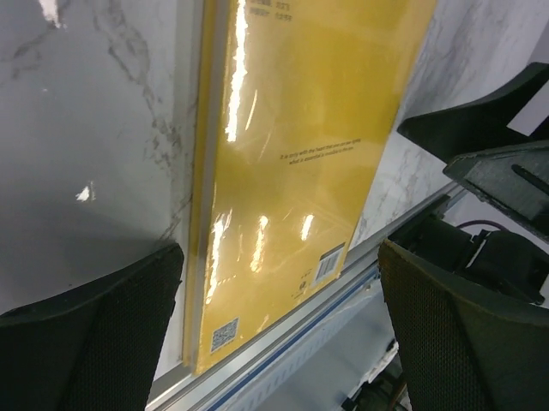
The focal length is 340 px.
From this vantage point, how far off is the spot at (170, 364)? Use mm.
187 millimetres.
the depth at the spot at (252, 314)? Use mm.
202 millimetres.
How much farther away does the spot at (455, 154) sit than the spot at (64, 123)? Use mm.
191 millimetres.
